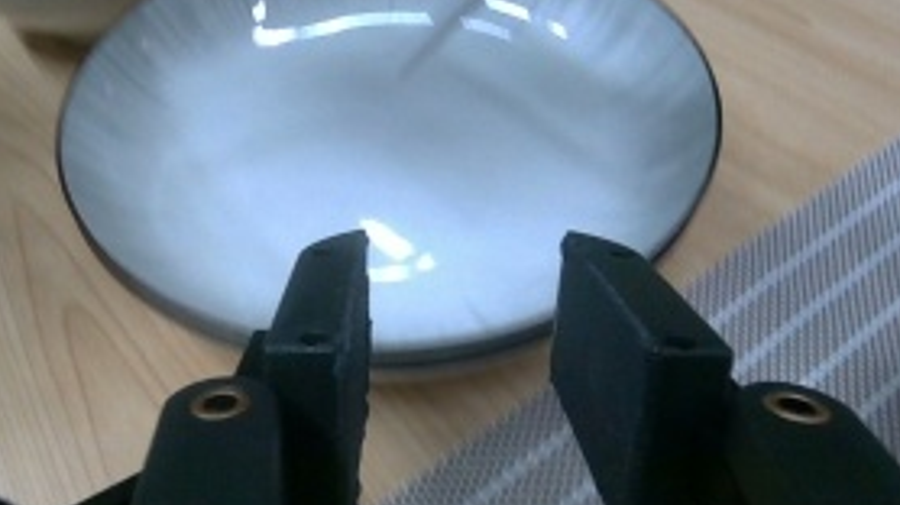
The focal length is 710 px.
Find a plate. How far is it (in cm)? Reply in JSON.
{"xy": [260, 140], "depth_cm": 22.4}
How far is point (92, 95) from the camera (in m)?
0.203
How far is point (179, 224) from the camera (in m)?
0.196
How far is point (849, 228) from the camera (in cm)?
20.6
